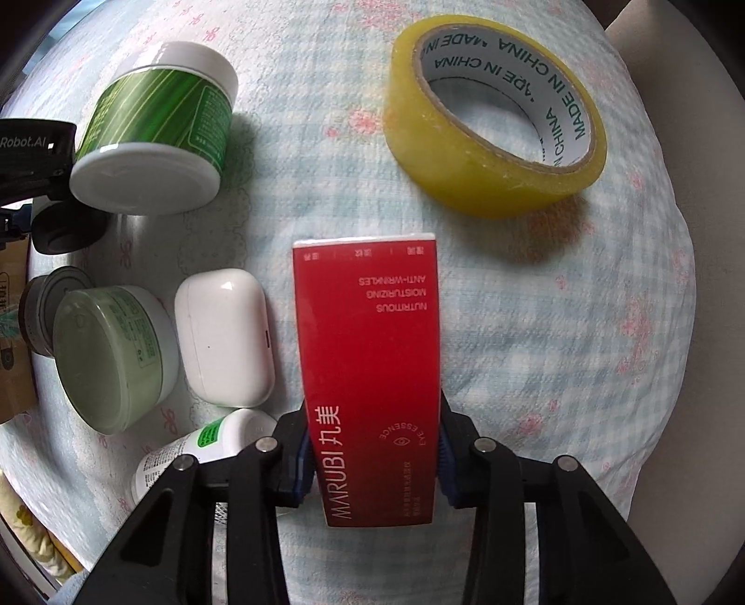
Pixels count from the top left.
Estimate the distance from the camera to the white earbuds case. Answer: 9.9 cm
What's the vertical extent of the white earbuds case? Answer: 1.6 cm
